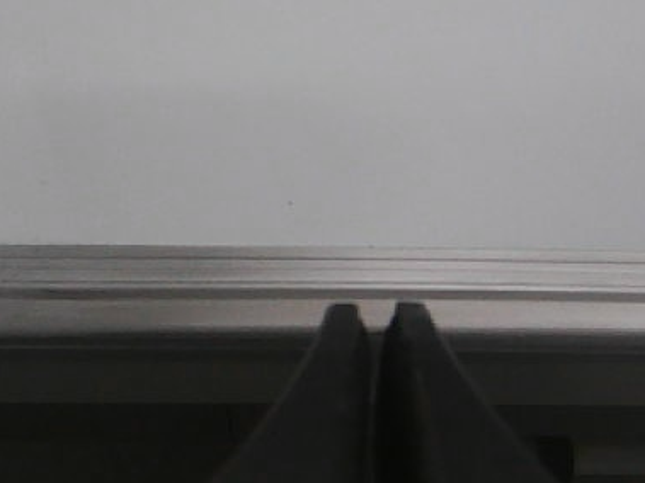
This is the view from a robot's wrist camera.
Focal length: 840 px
The camera sees the ledge near (x=376, y=271) at a depth of 184 millimeters.
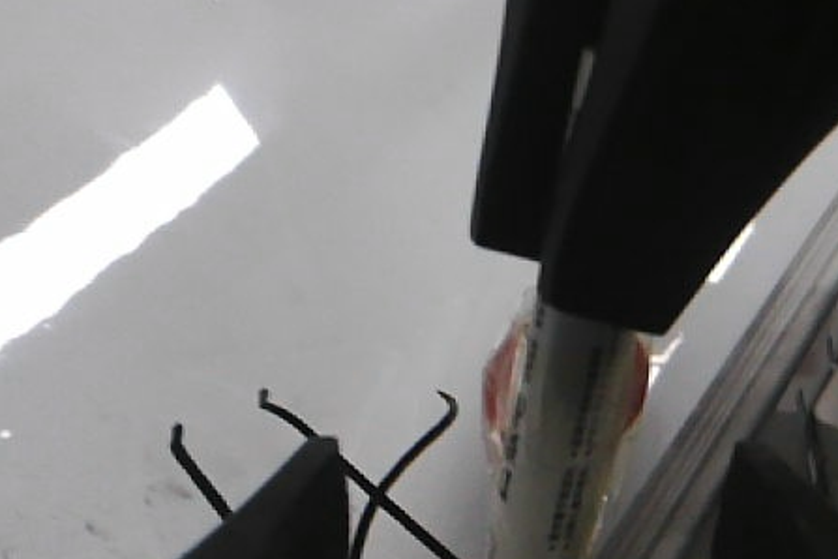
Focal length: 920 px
The camera sees the marker near (x=552, y=524) at a depth of 143 millimeters.
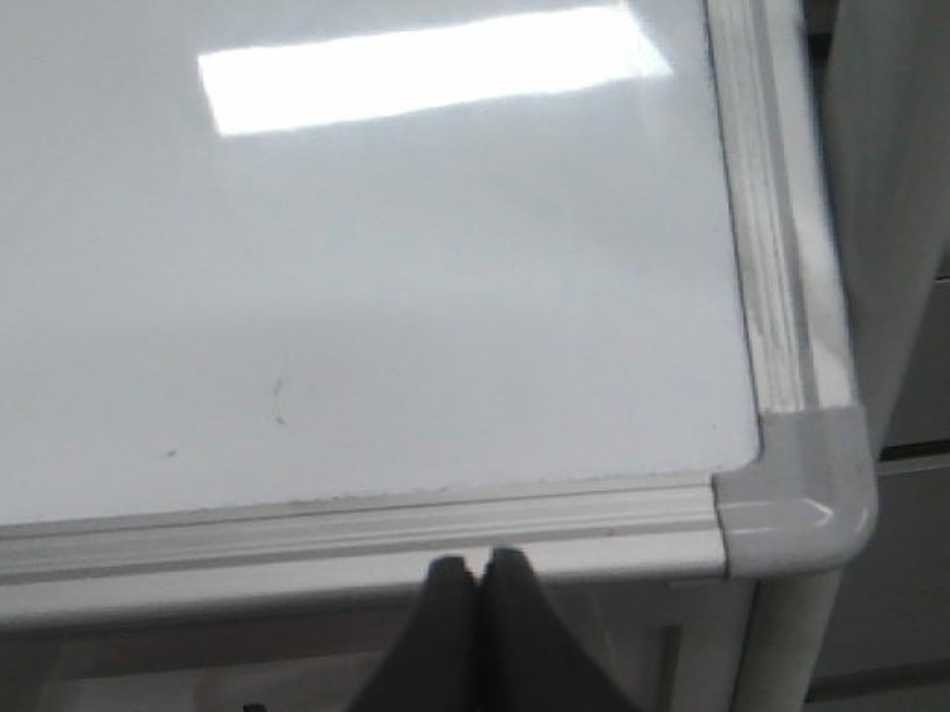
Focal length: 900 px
The camera sees the white stand post near (x=899, y=174) at a depth of 167 millimeters.
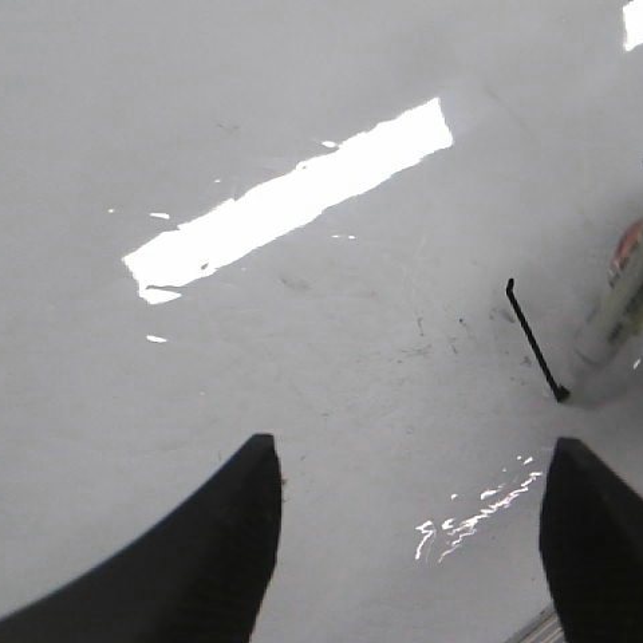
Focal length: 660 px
The camera sees the stroke near (x=535, y=338) at a depth of 261 millimeters.
